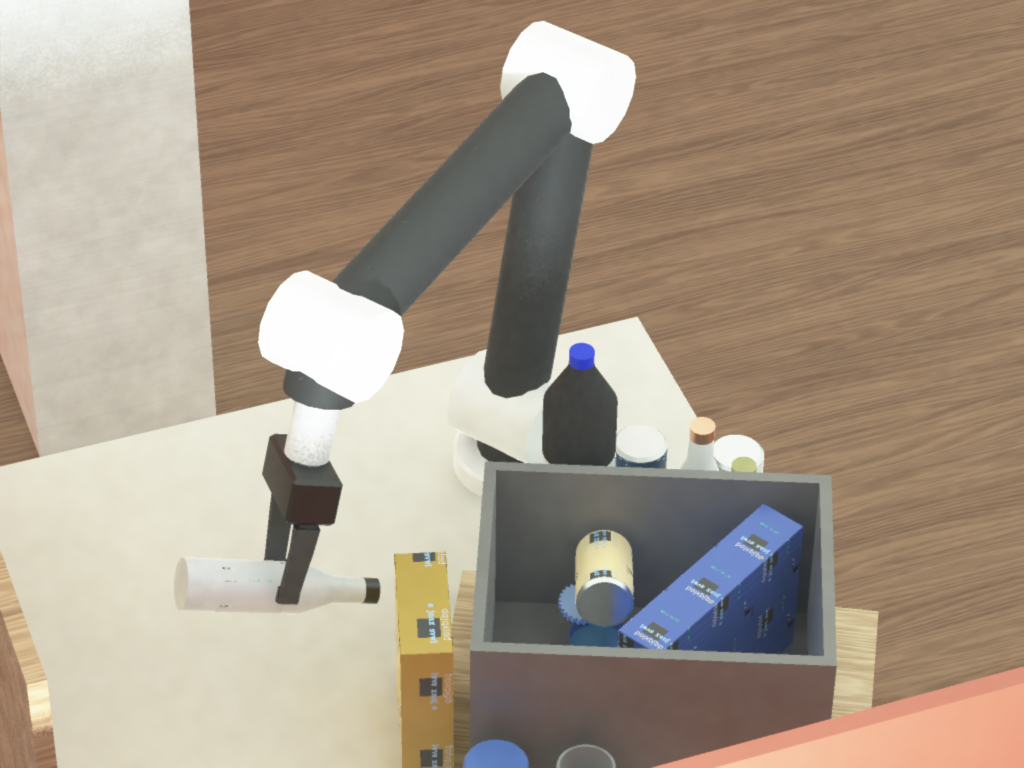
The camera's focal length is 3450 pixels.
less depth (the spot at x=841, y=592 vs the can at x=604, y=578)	can at x=604, y=578
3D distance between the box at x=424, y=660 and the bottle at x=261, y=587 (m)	0.22
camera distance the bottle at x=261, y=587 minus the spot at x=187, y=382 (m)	-1.31
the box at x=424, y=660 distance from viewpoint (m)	3.78
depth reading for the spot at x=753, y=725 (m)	3.82
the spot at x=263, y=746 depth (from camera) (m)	3.95
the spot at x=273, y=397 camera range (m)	5.28
